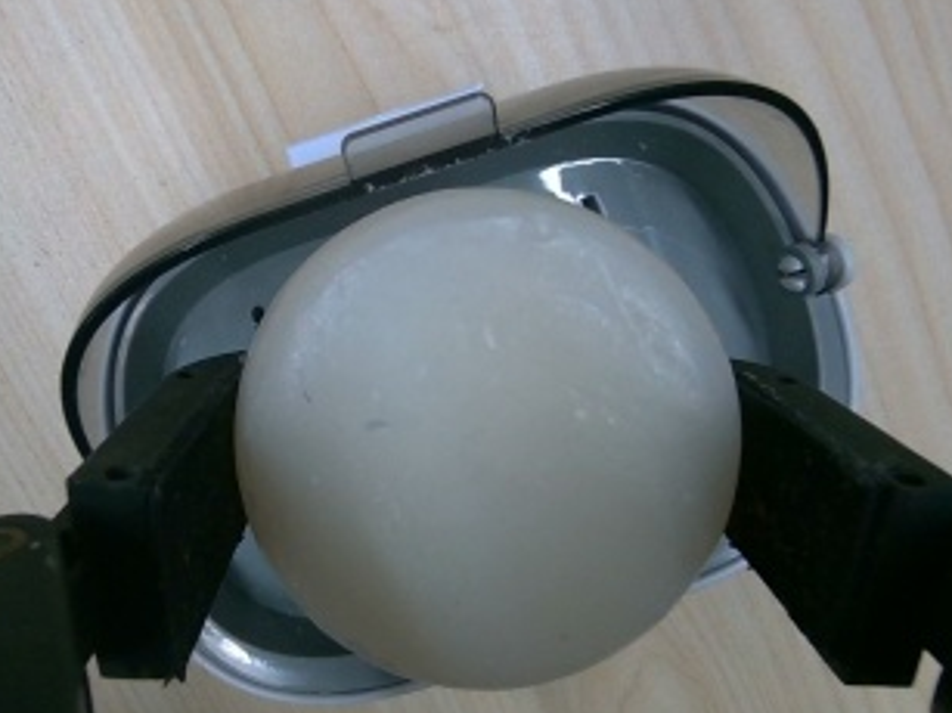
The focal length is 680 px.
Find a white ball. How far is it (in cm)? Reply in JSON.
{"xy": [488, 407], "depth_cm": 7.6}
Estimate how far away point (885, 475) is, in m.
0.067
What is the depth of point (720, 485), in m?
0.082
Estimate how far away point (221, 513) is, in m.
0.081
